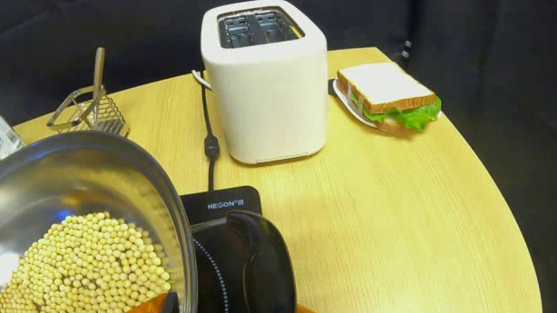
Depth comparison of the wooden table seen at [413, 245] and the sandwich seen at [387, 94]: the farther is the sandwich.
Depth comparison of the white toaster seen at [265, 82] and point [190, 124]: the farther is point [190, 124].
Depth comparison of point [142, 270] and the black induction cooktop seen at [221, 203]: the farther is the black induction cooktop seen at [221, 203].
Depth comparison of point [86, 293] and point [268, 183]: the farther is point [268, 183].
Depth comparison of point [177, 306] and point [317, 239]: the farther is point [317, 239].
